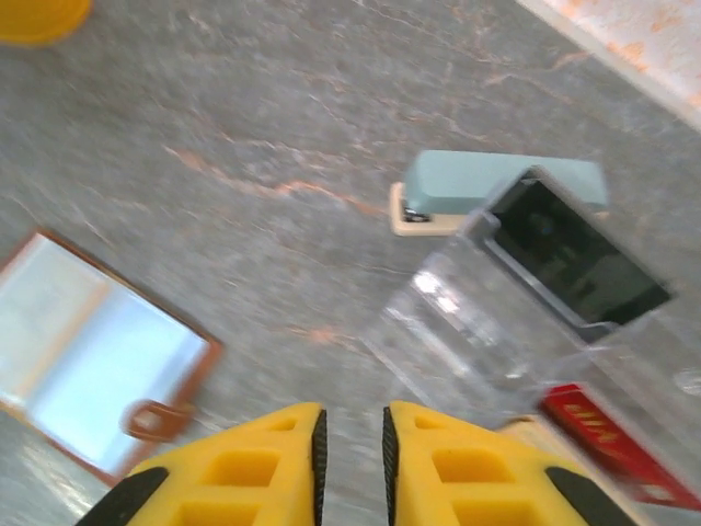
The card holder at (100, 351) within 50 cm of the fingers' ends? yes
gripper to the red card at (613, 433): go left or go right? With respect to the fingers, the red card at (613, 433) is located on the right.
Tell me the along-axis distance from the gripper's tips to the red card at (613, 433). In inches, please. The approach depth from the fingertips to the red card at (613, 433) is about 3.7 in.
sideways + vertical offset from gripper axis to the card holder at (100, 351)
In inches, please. To center the card holder at (100, 351) on the tool axis, the gripper moves 6.5 in left and 4.0 in down.
